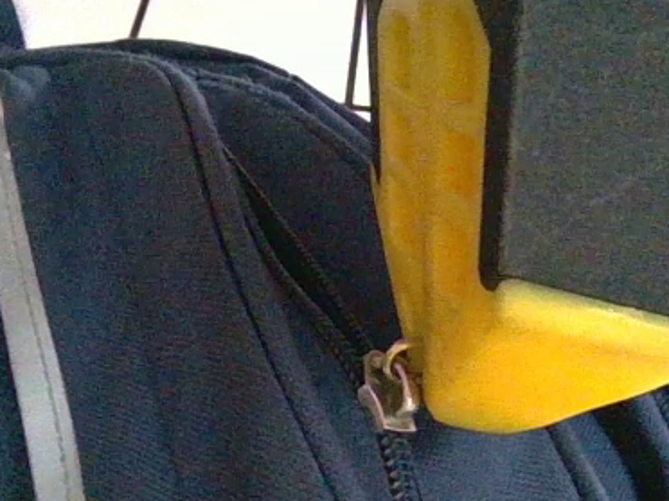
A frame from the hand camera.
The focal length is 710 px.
[request] At what distance from the camera does the spot at 659,61 appear in inches? A rough figure will do.
[reply] roughly 3in
[request] Of the spot at 463,264 and the spot at 472,460, which sits deeper in the scene?
[reply] the spot at 472,460
[request] If you measured straight from the spot at 425,246 to the spot at 511,221 with a ruler, what would you get in inches? A rough figure will do.
[reply] roughly 1in
[request] How far is the spot at 511,221 from me, looking through this camera in inches? A rough figure will do.
[reply] roughly 3in
[request] The spot at 425,246: less than 9in from camera?
[reply] yes
